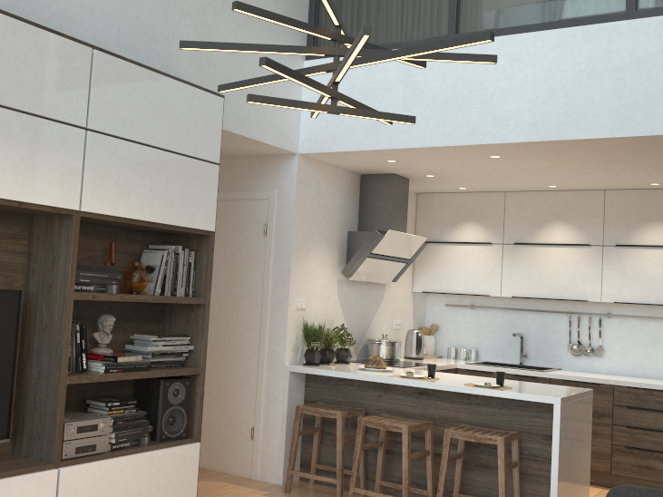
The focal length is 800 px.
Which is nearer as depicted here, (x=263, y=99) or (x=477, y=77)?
(x=263, y=99)

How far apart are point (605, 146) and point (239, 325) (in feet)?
9.43

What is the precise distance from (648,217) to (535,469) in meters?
2.60

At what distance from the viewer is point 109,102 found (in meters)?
3.87

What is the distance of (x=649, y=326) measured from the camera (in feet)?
22.5

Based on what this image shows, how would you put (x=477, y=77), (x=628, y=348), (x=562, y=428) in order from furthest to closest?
1. (x=628, y=348)
2. (x=477, y=77)
3. (x=562, y=428)

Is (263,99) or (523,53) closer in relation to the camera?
(263,99)

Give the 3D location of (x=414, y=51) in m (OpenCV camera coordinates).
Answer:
(0.26, -0.62, 2.51)

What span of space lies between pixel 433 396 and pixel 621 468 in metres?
1.91

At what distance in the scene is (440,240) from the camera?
754cm

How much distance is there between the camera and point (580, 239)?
6.89 m

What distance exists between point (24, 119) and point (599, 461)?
5059 mm

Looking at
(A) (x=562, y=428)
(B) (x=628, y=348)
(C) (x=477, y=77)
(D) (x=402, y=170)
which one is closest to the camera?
(A) (x=562, y=428)

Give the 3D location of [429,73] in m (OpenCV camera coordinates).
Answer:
(0.66, -1.18, 5.43)

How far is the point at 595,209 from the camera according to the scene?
22.5 ft

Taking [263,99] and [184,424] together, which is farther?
[184,424]

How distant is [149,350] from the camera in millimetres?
4259

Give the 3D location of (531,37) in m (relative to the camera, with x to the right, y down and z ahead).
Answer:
(1.25, -1.33, 5.08)

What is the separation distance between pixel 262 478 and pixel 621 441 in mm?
2806

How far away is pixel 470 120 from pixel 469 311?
2.85 m

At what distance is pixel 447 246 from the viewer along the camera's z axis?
750 cm

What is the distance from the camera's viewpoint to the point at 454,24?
5.38 meters

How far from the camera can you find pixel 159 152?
418cm
